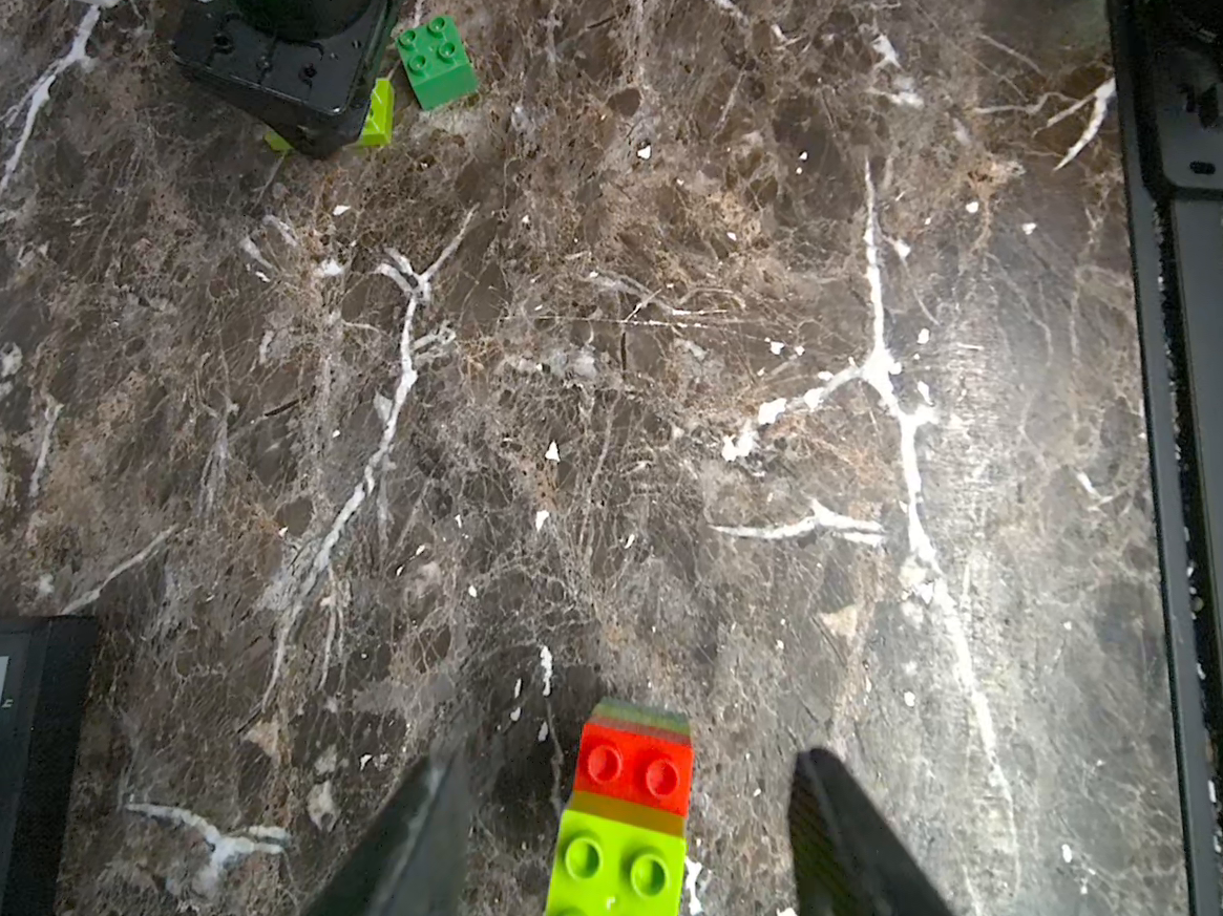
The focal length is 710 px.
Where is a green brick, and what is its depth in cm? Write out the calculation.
Pixel: (614, 887)
Edges: (549, 890), (678, 912)
Apparent size = √((678 − 549)² + (912 − 890)²) = 131 px
True size ≈ 3.2 cm
Distance = focal length × true size ÷ apparent size = 710 × 3.2 ÷ 131 = 17.3 cm
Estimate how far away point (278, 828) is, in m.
0.285
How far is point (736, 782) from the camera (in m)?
0.278
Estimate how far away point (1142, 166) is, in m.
0.336
